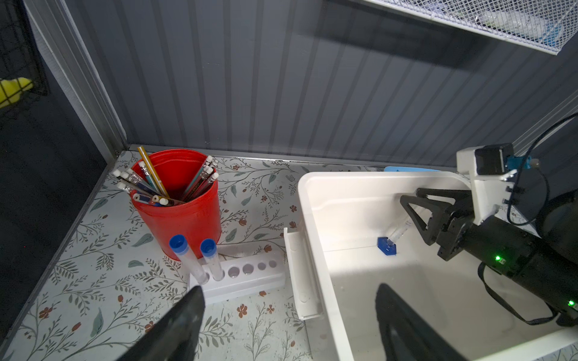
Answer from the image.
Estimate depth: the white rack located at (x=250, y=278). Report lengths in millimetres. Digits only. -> 310
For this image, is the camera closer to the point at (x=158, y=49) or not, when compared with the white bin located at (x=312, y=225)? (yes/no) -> no
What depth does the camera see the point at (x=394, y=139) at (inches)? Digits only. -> 24.1
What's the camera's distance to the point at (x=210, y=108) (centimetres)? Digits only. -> 47.5
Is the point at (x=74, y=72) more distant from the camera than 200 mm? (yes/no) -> yes
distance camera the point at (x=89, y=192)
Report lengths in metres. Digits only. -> 0.429
